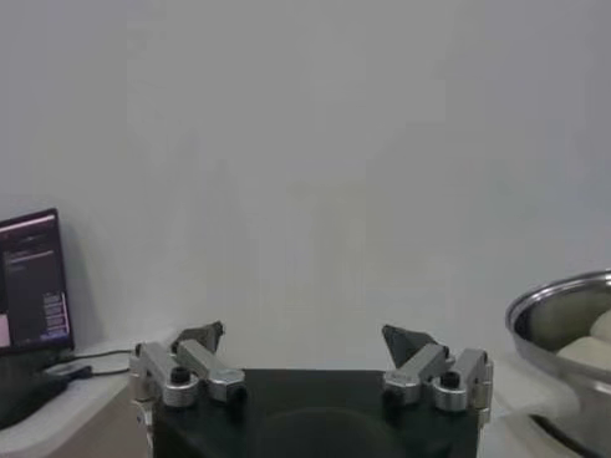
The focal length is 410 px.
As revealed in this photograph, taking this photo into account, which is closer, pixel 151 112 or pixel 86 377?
pixel 86 377

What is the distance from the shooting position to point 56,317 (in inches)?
28.41

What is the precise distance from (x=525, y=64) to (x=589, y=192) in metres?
0.216

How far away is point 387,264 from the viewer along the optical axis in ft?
2.218

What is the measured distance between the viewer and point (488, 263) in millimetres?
656

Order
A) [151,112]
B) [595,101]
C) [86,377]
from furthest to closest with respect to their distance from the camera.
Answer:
[151,112], [595,101], [86,377]

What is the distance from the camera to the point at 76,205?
2.449ft

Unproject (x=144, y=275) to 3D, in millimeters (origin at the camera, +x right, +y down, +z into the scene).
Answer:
(-293, 85, 732)

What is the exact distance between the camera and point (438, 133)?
2.158ft

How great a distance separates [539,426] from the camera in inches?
13.88

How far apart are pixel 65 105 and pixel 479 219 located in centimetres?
76.1

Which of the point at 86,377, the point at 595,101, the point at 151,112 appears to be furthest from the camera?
the point at 151,112

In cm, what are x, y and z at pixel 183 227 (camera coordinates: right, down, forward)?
(-21.7, -0.3, 71.9)

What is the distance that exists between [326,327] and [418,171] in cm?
29.9

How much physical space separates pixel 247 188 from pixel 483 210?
385mm

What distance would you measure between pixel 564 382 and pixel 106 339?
718 millimetres

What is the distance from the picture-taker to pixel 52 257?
729mm

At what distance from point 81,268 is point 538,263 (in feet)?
2.590

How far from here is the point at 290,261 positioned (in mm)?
696

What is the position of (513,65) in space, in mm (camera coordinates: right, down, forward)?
(318, -251, 638)

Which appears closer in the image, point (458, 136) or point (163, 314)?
point (458, 136)

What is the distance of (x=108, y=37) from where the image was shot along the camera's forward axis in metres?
0.729

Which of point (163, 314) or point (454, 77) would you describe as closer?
point (454, 77)
